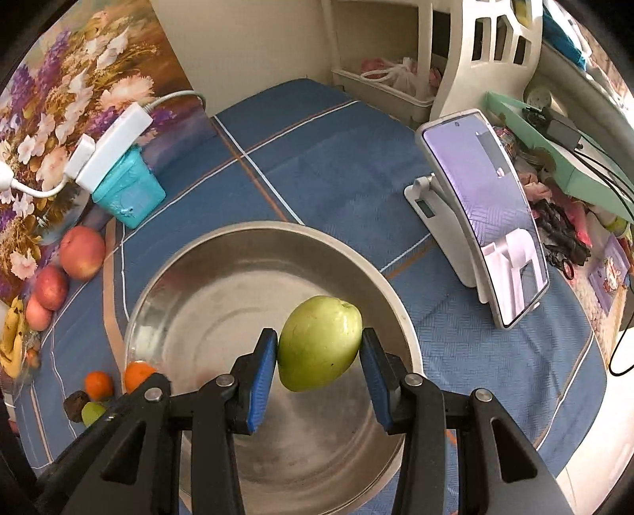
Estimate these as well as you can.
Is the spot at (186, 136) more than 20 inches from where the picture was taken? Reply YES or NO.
NO.
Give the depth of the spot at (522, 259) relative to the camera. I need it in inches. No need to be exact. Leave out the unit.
5
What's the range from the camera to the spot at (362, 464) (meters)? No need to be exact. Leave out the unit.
0.12
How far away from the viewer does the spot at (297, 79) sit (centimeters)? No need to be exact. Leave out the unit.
35
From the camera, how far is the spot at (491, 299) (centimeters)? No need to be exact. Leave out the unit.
14
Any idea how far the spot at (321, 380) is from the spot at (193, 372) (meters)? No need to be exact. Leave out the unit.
0.12
